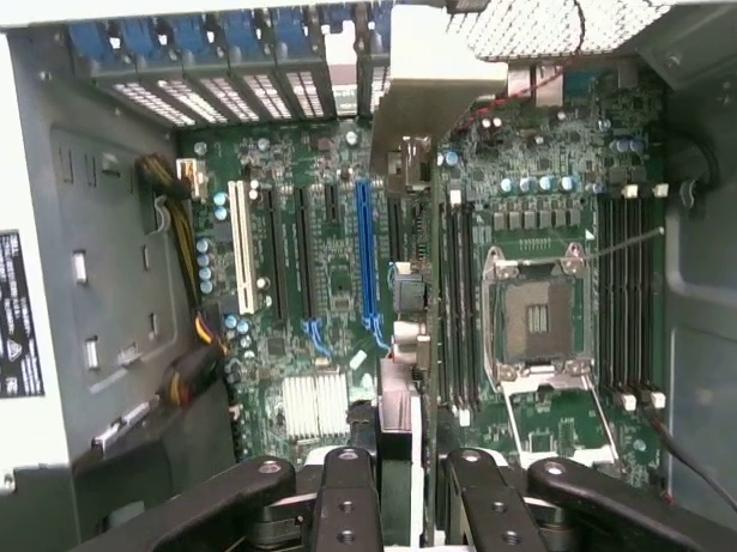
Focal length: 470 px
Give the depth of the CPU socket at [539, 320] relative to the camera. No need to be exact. Measured from the camera, the CPU socket at [539, 320] is 325 mm away.
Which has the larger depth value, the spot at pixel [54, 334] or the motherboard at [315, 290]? Comparing how far the spot at pixel [54, 334] and the motherboard at [315, 290] are from the camera, the farther is the motherboard at [315, 290].
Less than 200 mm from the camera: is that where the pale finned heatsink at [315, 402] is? No.
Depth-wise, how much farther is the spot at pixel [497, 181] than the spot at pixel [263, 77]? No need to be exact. Compared with the spot at pixel [263, 77], the spot at pixel [497, 181] is farther from the lens by 94 mm.
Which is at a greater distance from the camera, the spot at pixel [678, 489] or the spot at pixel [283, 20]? As for the spot at pixel [678, 489] and the spot at pixel [283, 20], the farther away is the spot at pixel [678, 489].
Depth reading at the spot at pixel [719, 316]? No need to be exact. Looking through the camera, the spot at pixel [719, 316] is about 278 mm away.
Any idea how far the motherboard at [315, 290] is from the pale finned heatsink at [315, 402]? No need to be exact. The distance of the motherboard at [315, 290] from the pale finned heatsink at [315, 402] is about 78 mm.
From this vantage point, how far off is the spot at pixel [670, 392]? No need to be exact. In this image, the depth of the spot at pixel [670, 392] is roughly 325 mm.
